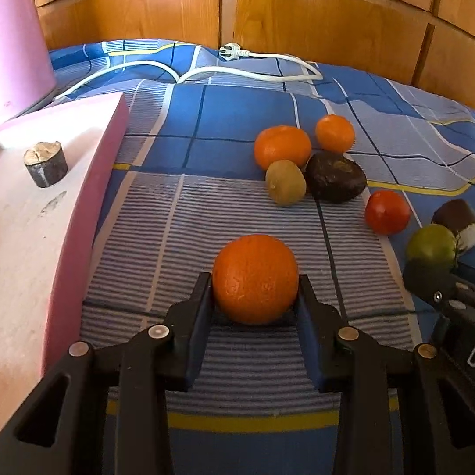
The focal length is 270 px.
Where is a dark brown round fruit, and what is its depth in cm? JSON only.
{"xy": [336, 178], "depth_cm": 17.3}
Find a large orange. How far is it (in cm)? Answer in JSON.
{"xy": [255, 280], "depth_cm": 10.0}
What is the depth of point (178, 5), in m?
0.343
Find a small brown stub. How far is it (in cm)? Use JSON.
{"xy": [45, 164], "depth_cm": 15.1}
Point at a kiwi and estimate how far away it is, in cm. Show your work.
Location: (285, 182)
Edge pixels: (276, 161), (293, 204)
Span in pixels = sqrt((293 - 276)**2 + (204 - 161)**2) = 46 px
Actual span ~ 2.9 cm
Distance = focal length * actual span / span in pixels = 270 * 2.9 / 46 = 17.0 cm
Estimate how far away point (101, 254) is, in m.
0.134
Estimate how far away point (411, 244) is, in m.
0.140
